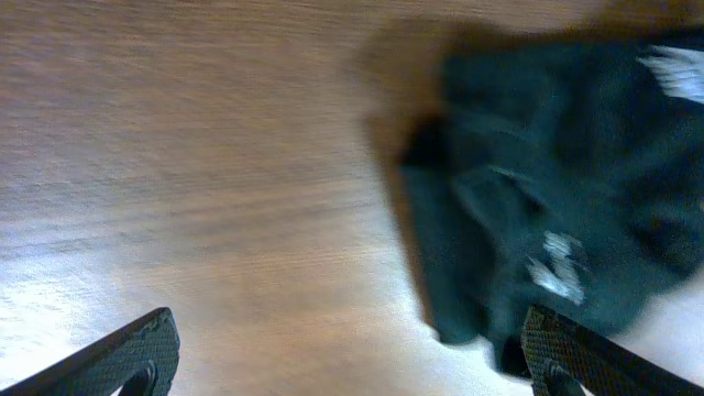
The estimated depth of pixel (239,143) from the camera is 157 millimeters.
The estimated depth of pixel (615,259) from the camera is 179 millimeters.
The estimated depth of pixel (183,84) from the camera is 141 millimeters.
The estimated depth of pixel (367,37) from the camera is 151 millimeters.
